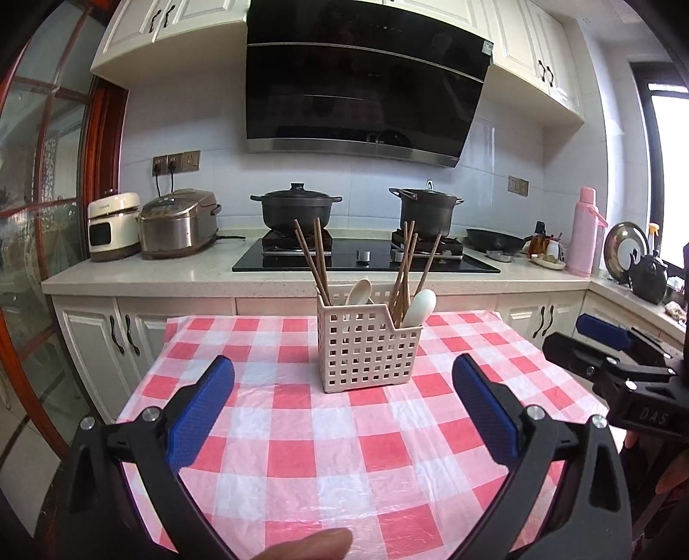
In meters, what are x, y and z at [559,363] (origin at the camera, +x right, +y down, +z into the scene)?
(0.127, 0.047, 0.113)

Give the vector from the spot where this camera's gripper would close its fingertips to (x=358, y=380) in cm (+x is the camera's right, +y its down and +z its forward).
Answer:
(2.3, 11.1, 25.2)

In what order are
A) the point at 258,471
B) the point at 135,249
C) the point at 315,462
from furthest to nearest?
the point at 135,249 → the point at 315,462 → the point at 258,471

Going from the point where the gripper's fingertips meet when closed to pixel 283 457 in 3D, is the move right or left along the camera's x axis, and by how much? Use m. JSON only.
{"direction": "left", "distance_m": 0.071}

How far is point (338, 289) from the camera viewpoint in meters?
0.41

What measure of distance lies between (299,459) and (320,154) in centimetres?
109.7

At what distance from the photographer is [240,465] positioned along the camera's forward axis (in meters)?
0.24

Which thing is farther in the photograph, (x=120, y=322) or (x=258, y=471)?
(x=120, y=322)

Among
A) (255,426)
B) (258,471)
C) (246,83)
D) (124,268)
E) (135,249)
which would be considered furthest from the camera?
(135,249)

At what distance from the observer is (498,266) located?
0.84 metres

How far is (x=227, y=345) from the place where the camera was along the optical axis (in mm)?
487

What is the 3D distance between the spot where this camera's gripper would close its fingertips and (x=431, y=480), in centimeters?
23.8

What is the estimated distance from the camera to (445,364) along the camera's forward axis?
45.9 centimetres

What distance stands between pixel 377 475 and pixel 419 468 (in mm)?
51

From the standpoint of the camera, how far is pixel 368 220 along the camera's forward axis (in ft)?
3.87

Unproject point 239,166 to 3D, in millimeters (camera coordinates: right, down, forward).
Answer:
(-451, -505, 1009)

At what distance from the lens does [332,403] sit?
1.181 feet

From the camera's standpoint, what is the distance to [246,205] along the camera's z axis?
1.07 meters

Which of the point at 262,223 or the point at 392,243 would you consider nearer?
the point at 392,243

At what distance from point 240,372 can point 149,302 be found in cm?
37.8

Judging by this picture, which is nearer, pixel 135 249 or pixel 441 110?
pixel 135 249

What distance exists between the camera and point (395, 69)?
715 mm

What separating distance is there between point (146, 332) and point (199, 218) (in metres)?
0.41

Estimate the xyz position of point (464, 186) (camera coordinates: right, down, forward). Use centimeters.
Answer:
(61.1, -49.2, 118.6)

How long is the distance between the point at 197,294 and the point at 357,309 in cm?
42.4

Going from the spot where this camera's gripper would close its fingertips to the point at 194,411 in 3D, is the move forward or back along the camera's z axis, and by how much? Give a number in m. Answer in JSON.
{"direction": "back", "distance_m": 0.055}

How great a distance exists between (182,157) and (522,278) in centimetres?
142.3
